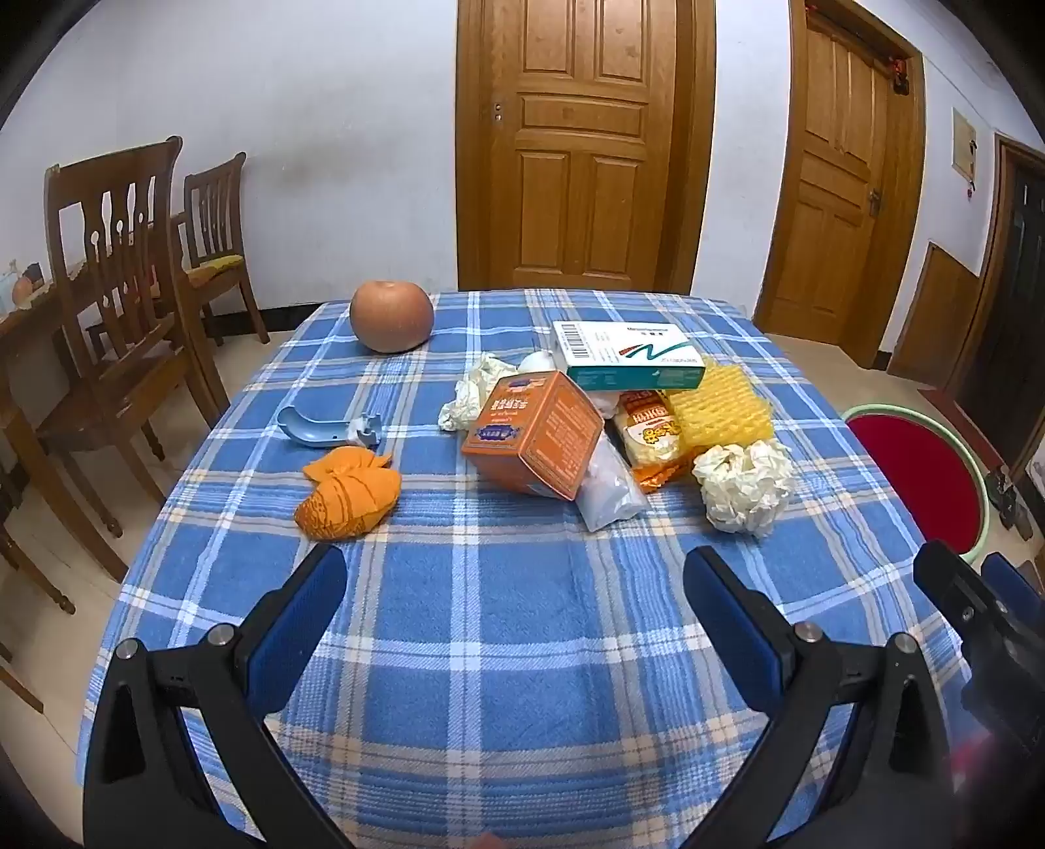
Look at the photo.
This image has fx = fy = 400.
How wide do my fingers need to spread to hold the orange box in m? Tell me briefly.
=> Just about 0.059 metres.
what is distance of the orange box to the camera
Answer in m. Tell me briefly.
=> Estimated at 0.173 metres.
